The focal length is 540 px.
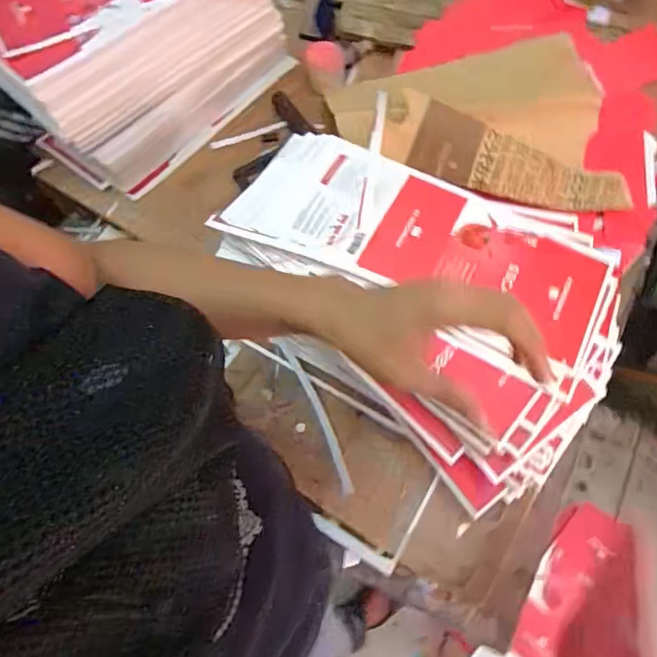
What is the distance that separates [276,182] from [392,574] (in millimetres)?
537

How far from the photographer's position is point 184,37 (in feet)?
2.656

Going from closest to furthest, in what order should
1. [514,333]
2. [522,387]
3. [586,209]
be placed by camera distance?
[514,333] → [522,387] → [586,209]

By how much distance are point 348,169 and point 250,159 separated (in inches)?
12.04

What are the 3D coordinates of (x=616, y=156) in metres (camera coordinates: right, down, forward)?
(0.536, -0.318, 0.918)

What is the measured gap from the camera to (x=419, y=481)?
2.402 feet

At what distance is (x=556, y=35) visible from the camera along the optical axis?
2.819ft

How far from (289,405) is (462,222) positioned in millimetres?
358

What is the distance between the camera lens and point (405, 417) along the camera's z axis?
0.635 m

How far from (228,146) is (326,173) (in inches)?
13.05

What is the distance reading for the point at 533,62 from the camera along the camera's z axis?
0.852 m

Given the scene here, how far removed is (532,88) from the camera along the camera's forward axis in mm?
852

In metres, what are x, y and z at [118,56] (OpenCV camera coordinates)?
(-0.291, -0.386, 0.778)

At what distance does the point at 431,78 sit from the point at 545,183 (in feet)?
0.849

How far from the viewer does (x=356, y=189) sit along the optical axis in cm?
66.7

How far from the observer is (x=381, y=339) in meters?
0.329

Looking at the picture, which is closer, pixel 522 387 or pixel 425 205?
pixel 522 387

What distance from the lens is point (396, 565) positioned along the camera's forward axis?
72.9 centimetres

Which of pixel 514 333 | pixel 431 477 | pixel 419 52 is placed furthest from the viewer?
pixel 419 52

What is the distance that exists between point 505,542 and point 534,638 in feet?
1.165

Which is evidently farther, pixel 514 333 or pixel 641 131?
pixel 641 131

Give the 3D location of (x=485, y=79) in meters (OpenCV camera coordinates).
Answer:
(0.269, -0.425, 0.863)
